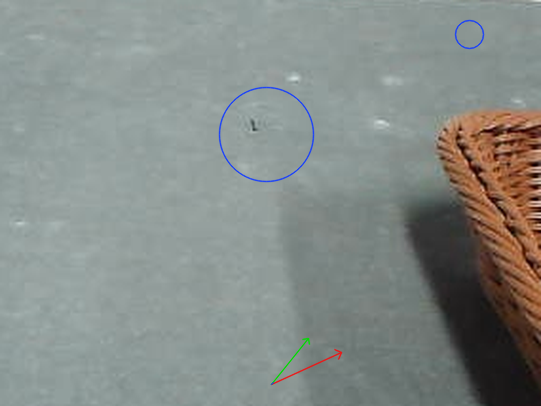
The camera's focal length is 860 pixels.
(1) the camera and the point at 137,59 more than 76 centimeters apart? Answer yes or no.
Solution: No.
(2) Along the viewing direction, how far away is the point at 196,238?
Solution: 39.8 centimeters.
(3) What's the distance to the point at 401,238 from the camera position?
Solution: 41.5 centimeters.
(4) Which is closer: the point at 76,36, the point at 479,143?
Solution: The point at 479,143.
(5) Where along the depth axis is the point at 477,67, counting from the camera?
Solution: 62.1 centimeters.
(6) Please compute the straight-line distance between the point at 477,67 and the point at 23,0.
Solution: 34.8 centimeters.
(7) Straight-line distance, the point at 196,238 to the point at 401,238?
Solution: 9.7 centimeters.
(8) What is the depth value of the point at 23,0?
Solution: 68.4 centimeters.
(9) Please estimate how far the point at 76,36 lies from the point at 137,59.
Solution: 6.0 centimeters.
